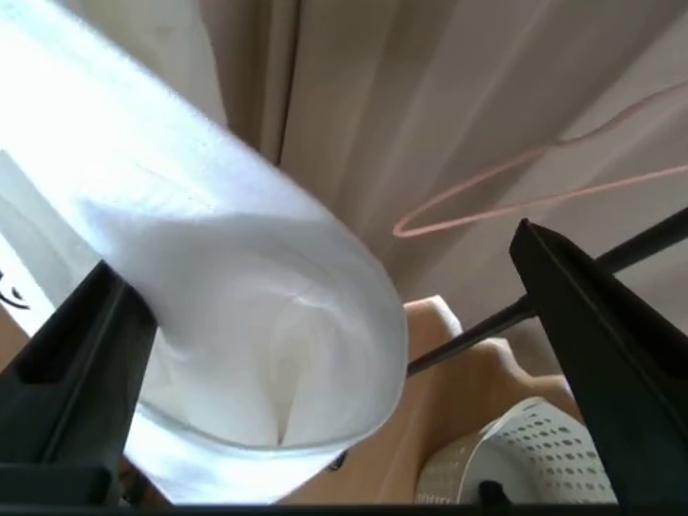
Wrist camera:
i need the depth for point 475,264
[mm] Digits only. 1050
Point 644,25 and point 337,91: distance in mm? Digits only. 427
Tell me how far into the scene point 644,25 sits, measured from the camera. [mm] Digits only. 503
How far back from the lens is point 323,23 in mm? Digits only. 655
